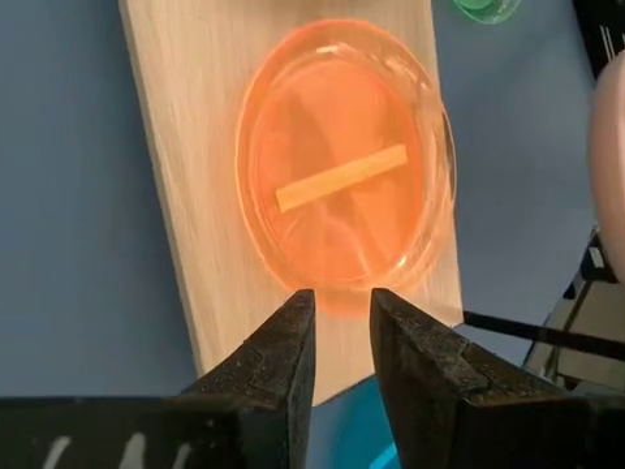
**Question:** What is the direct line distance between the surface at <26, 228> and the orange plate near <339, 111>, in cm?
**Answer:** 16.4cm

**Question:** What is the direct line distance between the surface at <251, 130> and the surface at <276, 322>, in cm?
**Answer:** 14.0cm

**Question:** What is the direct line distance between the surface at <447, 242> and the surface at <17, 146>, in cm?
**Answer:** 25.4cm

